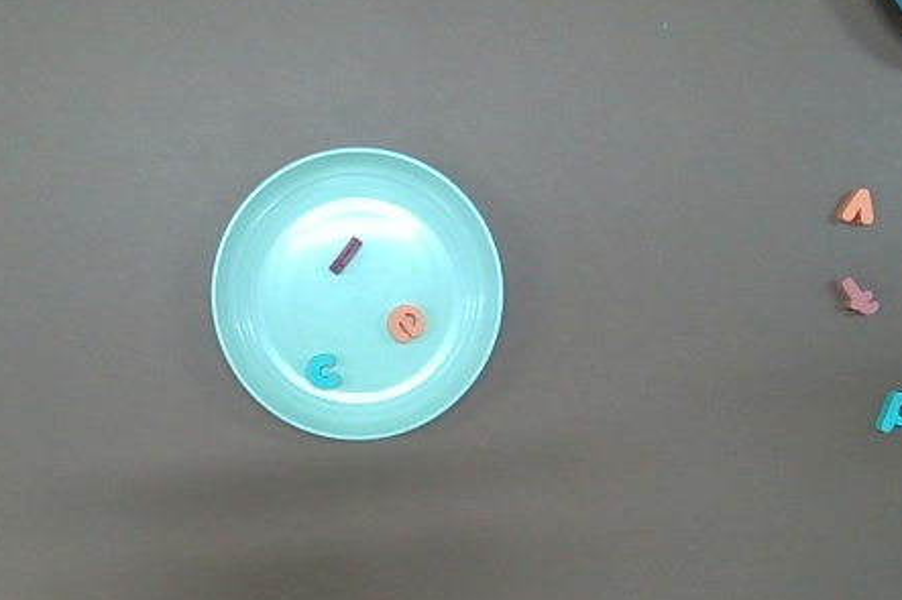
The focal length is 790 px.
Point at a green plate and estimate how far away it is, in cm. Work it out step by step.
Pixel: (316, 340)
Edge pixels: (212, 293), (501, 293)
Size in the image = 501 - 212 = 289 px
Actual size ~ 19.6 cm
Depth = focal length * actual size / size in the image = 790 * 19.6 / 289 = 53.6 cm
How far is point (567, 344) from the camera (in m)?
0.567
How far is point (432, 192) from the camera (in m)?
0.532
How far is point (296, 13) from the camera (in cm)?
53.2
